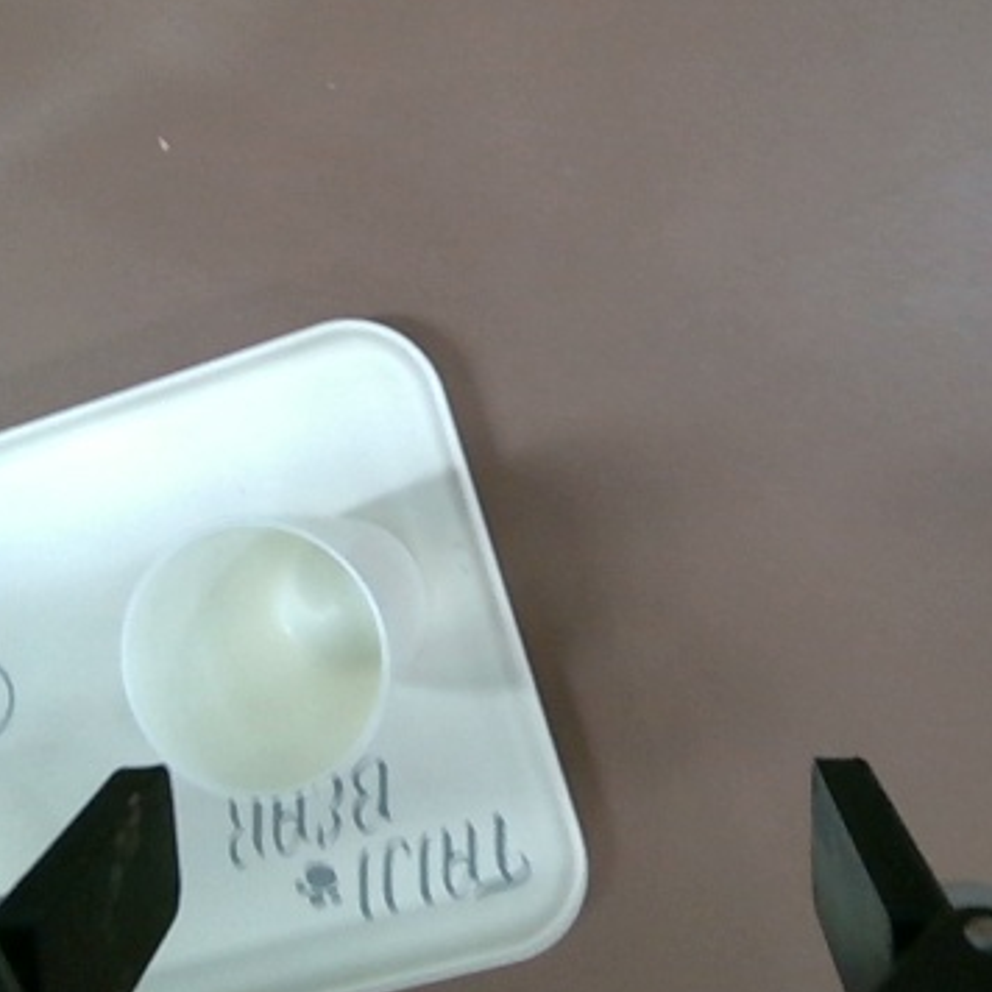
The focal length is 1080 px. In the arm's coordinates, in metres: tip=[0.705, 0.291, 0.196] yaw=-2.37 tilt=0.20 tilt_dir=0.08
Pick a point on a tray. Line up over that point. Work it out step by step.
Tray: at (430, 862)
Going straight down, the gripper lands at: (619, 568)
Gap right in the picture ≈ -0.066 m
Gap up in the picture ≈ -0.101 m
Picture right, in the arm's axes = (cos(yaw), sin(yaw)) = (cos(-2.37), sin(-2.37)) = (-0.717, -0.697)
Picture up, in the arm's axes = (-sin(yaw), cos(yaw)) = (0.697, -0.717)
Move = gap right * picture right + gap up * picture up = -0.066 * (-0.717, -0.697) + (-0.101) * (0.697, -0.717) = (-0.023, 0.118) m
New position = tip + move = (0.705, 0.291) + (-0.023, 0.118) = (0.682, 0.409) m
Length of the move = sqrt((-0.023)^2 + 0.118^2) = 0.120 m
Lined up already (within 0.02 m)? 0.120 >= 0.02, so no
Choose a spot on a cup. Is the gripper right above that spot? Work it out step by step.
Cup: at (268, 631)
Going straight down, the gripper lands at: (619, 568)
Gap right in the picture ≈ -0.122 m
Gap up in the picture ≈ -0.022 m
Picture right, in the arm's axes = (cos(yaw), sin(yaw)) = (cos(-2.37), sin(-2.37)) = (-0.717, -0.697)
Picture up, in the arm's axes = (-sin(yaw), cos(yaw)) = (0.697, -0.717)
Move = gap right * picture right + gap up * picture up = -0.122 * (-0.717, -0.697) + (-0.022) * (0.697, -0.717) = (0.072, 0.101) m
New position = tip + move = (0.705, 0.291) + (0.072, 0.101) = (0.777, 0.392) m
Length of the move = sqrt(0.072^2 + 0.101^2) = 0.124 m
Lined up (within 0.02 m)? 0.124 >= 0.02, so no
